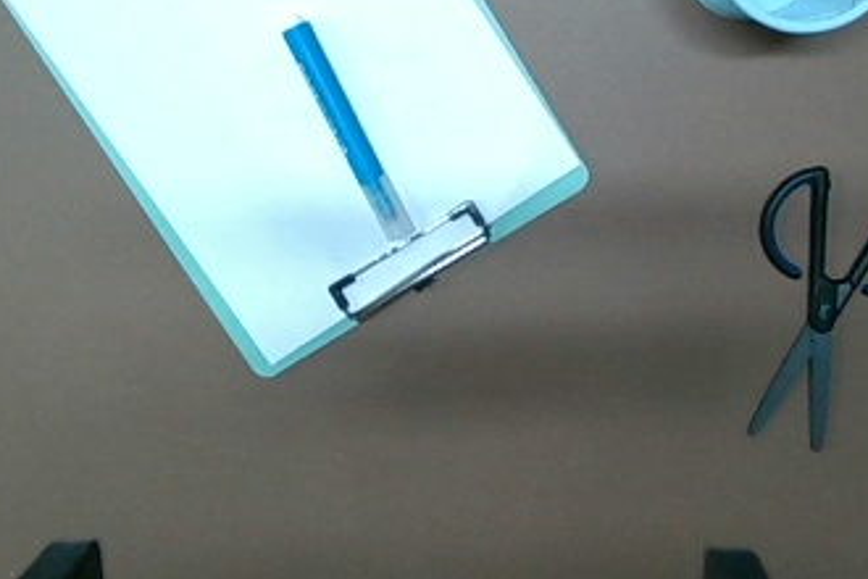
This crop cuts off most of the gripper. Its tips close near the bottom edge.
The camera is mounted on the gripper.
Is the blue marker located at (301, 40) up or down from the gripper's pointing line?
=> up
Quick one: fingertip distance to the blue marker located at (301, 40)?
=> 0.411 m
